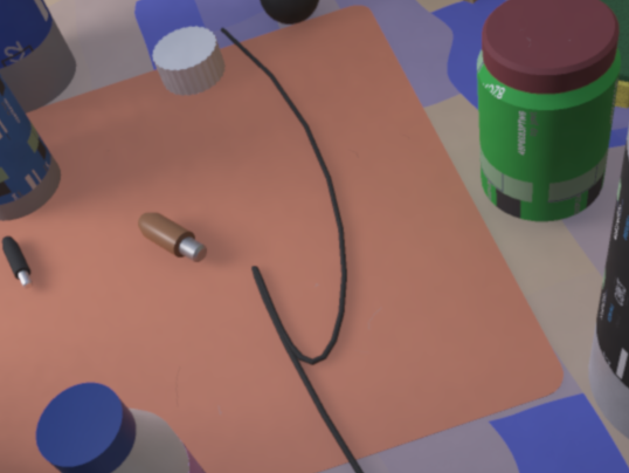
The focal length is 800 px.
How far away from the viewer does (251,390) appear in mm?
397

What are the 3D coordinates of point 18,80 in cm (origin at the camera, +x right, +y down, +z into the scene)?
(-20.1, -10.6, 54.5)

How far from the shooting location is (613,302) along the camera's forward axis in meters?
0.30

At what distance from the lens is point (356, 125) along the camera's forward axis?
497 millimetres

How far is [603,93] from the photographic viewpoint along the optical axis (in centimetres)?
35.9

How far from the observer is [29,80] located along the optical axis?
55.0 centimetres

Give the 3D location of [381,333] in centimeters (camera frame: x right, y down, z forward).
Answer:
(3.4, 4.9, 40.3)

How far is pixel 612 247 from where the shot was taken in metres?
0.29

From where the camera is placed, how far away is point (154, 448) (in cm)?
28.1

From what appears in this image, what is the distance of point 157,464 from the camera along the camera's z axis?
280 mm

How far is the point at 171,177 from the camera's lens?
1.639 ft
